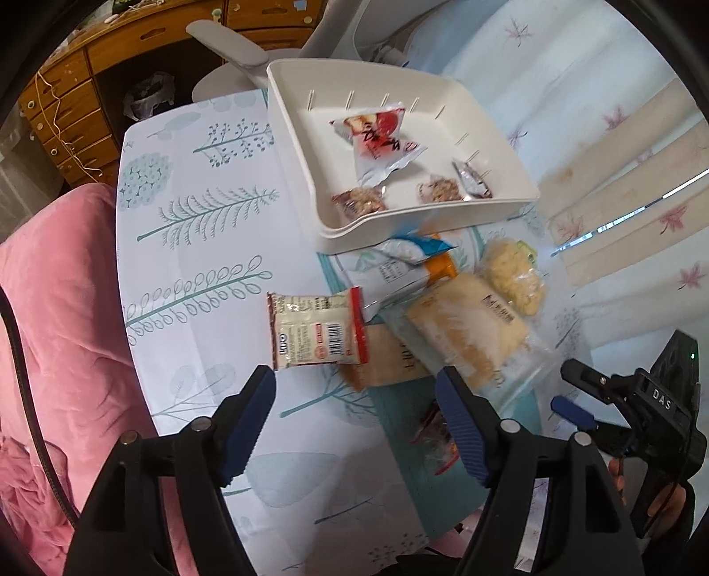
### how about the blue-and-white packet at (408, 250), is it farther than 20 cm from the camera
Yes.

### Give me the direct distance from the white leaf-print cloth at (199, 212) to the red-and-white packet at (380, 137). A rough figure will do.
I'd say 21 cm.

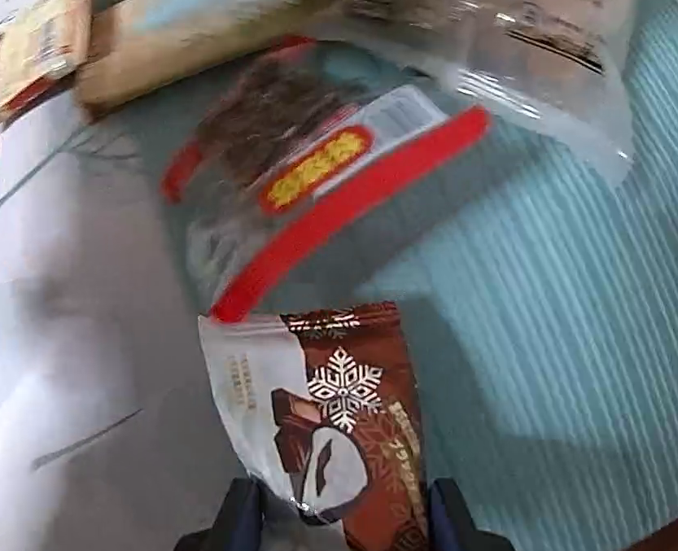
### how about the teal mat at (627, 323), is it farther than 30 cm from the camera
No.

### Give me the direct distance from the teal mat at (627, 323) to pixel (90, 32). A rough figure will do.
I'd say 24 cm.

